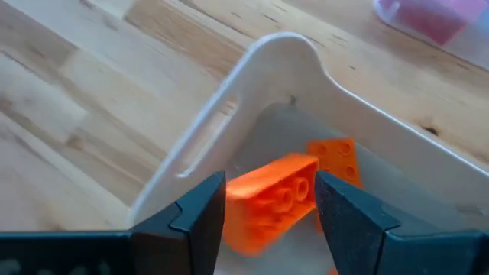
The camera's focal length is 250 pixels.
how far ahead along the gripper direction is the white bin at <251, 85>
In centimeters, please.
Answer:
5.9
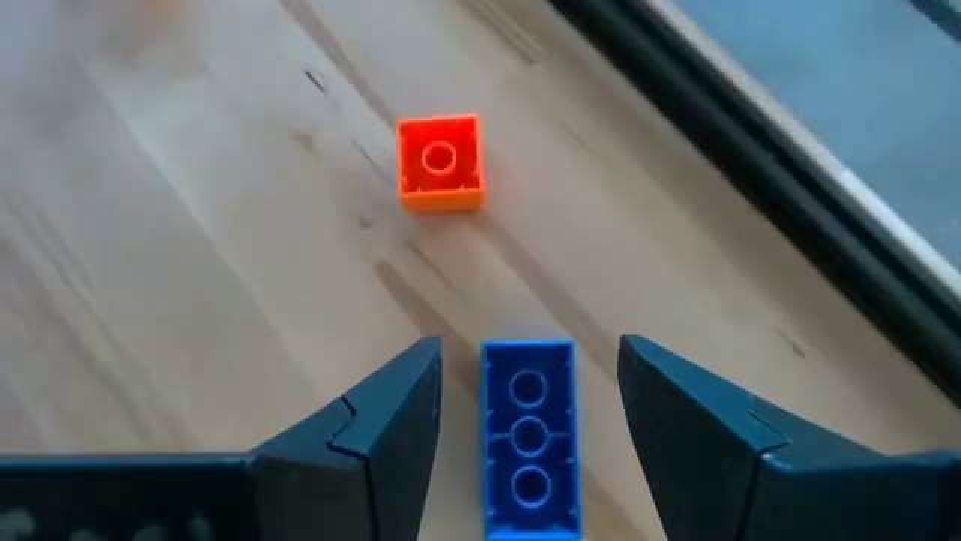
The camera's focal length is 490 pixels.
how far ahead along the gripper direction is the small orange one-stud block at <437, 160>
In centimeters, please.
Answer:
9.5
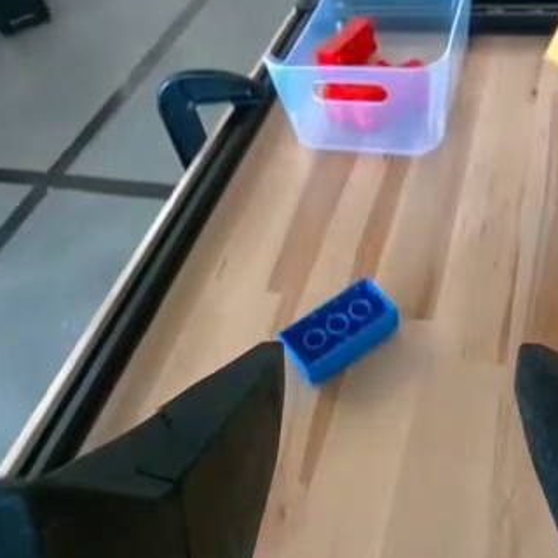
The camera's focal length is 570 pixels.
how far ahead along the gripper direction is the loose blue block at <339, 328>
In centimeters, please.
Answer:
20.8
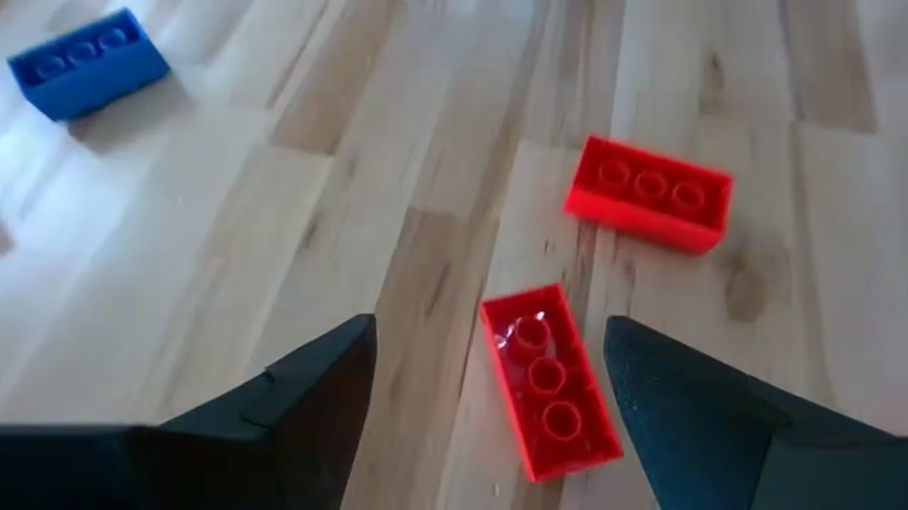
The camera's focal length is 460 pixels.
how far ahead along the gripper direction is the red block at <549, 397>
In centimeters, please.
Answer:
3.7
